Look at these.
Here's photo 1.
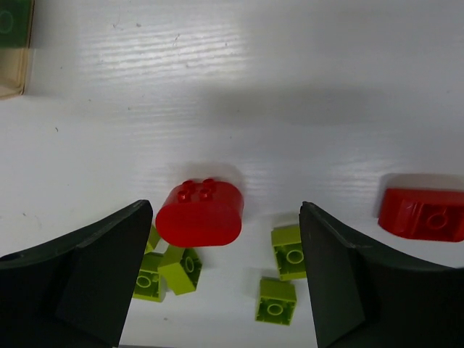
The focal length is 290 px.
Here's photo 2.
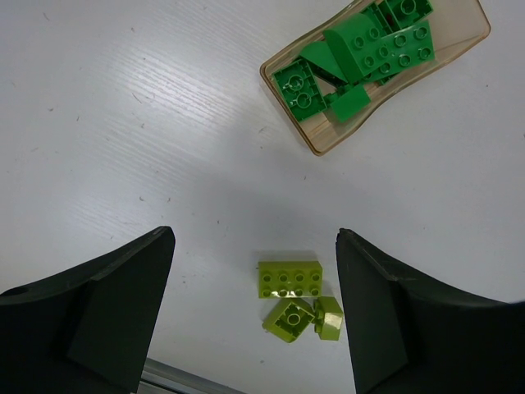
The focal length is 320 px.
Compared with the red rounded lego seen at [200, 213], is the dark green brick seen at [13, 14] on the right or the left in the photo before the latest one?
Left.

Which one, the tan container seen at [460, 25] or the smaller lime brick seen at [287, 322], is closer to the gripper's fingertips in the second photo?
The smaller lime brick.

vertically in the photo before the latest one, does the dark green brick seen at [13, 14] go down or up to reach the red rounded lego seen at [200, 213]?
Down.

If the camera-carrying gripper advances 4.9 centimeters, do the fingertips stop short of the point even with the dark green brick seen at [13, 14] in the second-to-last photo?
Yes.

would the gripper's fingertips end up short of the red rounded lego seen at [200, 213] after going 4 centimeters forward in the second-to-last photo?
No.

